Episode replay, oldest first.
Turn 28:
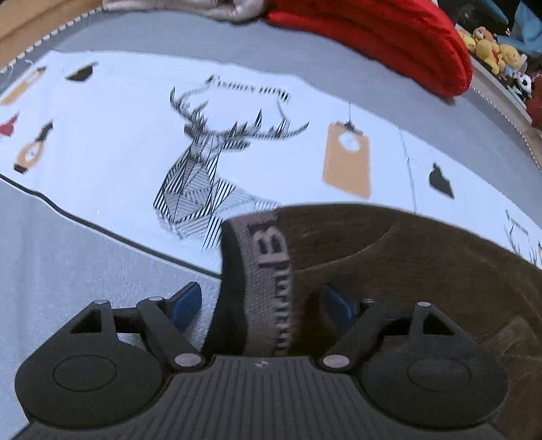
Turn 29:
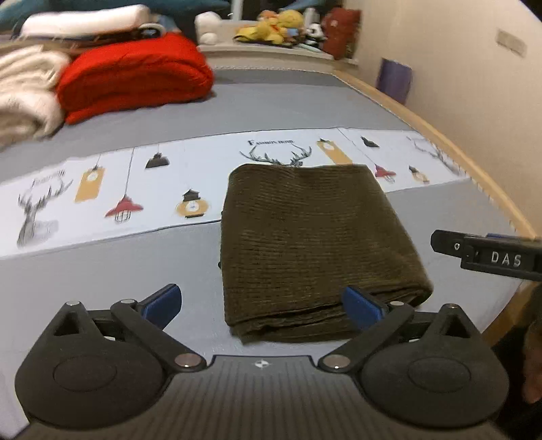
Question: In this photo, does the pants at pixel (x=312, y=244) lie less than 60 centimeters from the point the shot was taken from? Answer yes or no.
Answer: Yes.

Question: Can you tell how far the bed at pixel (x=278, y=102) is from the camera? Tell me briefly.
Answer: Looks like 85.8 centimeters.

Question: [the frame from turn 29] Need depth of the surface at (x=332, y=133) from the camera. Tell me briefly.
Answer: Maybe 71.1 centimeters.

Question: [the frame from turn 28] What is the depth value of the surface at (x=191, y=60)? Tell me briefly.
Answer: Roughly 34.9 centimeters.

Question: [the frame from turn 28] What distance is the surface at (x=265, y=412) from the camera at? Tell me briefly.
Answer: 4.3 centimeters.

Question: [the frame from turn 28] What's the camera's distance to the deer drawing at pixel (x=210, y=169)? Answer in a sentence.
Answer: Its depth is about 24.6 centimeters.

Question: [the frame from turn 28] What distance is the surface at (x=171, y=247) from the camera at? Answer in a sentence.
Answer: The camera is 20.2 centimeters from the surface at (x=171, y=247).

